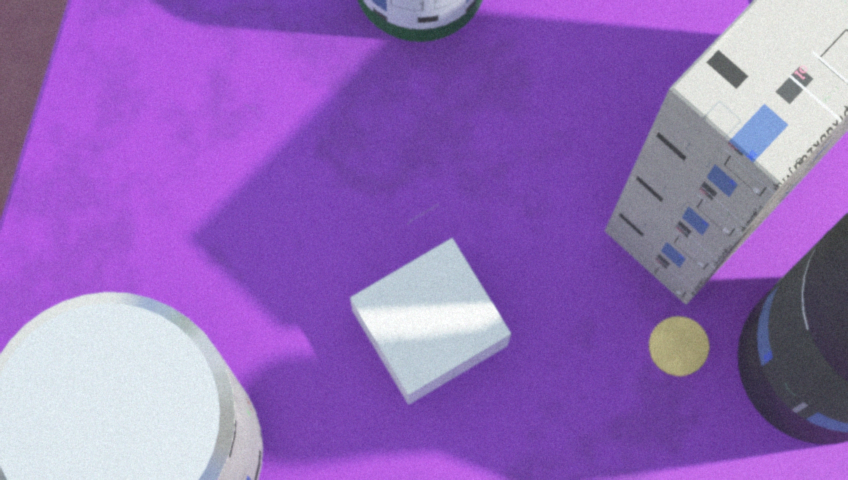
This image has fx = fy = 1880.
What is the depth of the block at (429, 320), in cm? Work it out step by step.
True size ≈ 4.2 cm
Opposite edges: (377, 352), (483, 289)
Size in the image = √((483 - 377)² + (352 - 289)²) = 123 px
Depth = focal length × true size / size in the image = 1880 × 4.2 / 123 = 64.2 cm
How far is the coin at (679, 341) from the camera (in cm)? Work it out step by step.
True size ≈ 2.1 cm
Opposite edges: (679, 316), (679, 375)
Size in the image = 375 - 316 = 59 px
Depth = focal length × true size / size in the image = 1880 × 2.1 / 59 = 66.9 cm
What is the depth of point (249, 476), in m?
0.614
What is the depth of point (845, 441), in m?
0.648
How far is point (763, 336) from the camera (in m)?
0.610
